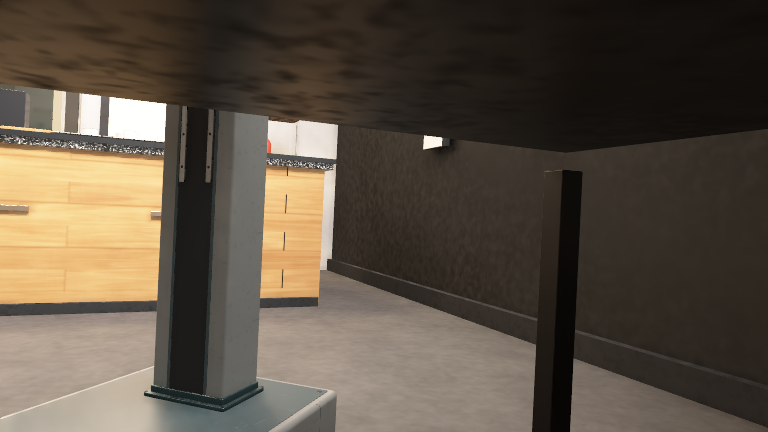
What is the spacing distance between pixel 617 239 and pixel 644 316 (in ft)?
1.127

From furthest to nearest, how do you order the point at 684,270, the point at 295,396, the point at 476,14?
the point at 684,270
the point at 295,396
the point at 476,14

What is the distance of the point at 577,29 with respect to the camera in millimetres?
324

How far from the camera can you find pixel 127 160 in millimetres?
2992

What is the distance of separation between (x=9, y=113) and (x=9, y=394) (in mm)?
2062

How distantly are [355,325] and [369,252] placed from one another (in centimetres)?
185.8

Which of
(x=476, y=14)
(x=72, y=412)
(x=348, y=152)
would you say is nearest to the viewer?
(x=476, y=14)

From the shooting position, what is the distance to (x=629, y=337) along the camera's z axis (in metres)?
2.229

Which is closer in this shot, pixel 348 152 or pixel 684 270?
pixel 684 270

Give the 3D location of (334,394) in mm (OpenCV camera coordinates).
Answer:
(-99, 358, 1058)

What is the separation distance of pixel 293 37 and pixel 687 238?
2.062m

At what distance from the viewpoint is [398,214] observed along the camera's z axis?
4264 millimetres

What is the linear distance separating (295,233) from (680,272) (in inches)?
86.72

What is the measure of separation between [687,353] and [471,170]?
1685 millimetres

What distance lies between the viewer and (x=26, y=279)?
2.802 m

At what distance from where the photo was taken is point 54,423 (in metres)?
0.849

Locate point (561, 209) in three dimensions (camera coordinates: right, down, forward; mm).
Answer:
(260, -10, 774)

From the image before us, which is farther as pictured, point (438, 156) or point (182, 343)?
point (438, 156)

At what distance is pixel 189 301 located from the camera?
968 millimetres

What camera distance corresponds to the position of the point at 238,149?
951 millimetres

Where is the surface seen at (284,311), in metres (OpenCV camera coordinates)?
(-0.610, 0.585, 3.233)

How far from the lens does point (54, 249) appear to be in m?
2.852

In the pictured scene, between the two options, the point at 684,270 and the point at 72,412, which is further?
the point at 684,270
